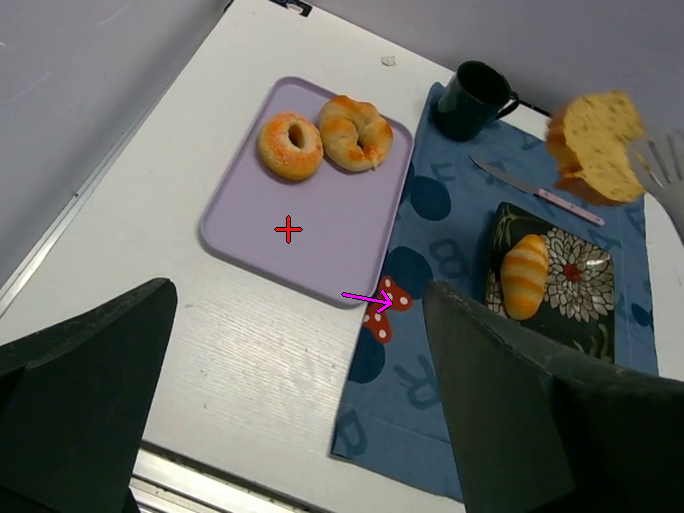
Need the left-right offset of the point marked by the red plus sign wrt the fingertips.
left by 2.8 cm
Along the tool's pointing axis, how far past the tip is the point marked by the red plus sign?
28.0 cm
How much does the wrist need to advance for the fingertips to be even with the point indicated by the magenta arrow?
20.5 cm
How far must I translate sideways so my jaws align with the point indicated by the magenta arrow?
right by 9.6 cm
